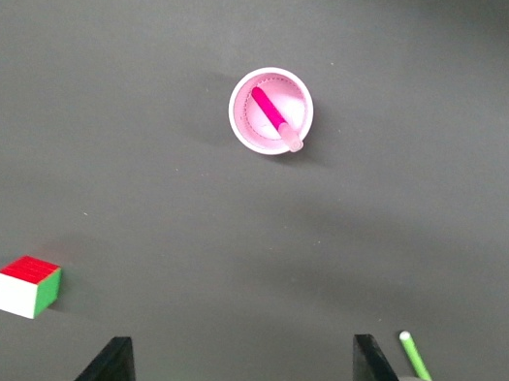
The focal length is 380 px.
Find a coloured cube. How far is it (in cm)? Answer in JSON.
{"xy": [25, 289], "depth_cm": 52.4}
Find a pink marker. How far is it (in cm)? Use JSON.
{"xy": [288, 134], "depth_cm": 40.4}
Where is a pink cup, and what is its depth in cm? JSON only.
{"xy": [286, 90], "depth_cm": 45.3}
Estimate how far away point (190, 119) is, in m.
0.499
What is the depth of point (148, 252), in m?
0.560
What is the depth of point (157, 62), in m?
0.480
